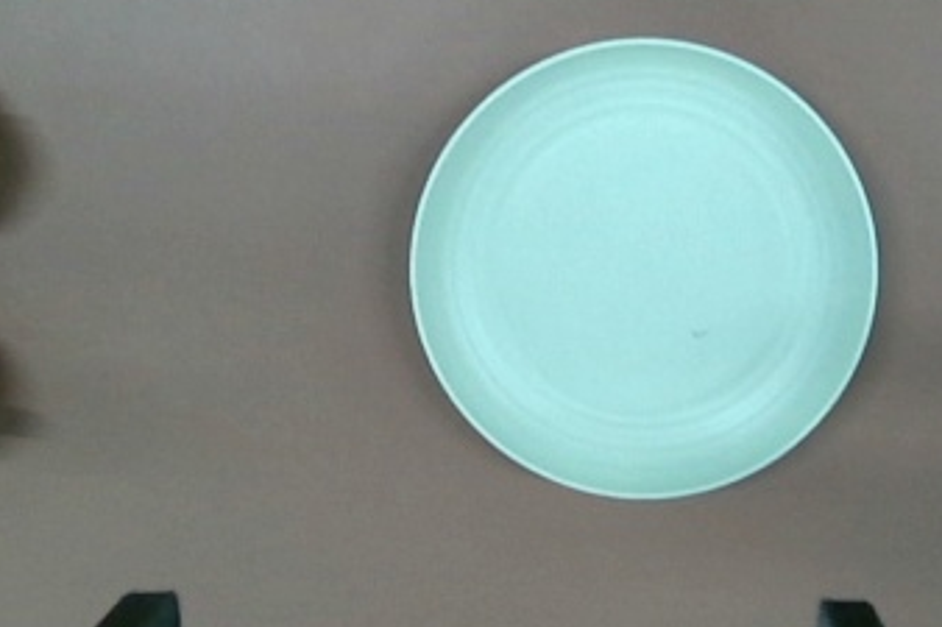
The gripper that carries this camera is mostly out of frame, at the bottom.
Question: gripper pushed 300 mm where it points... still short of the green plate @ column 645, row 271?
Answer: yes

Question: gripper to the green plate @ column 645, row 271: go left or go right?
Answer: right

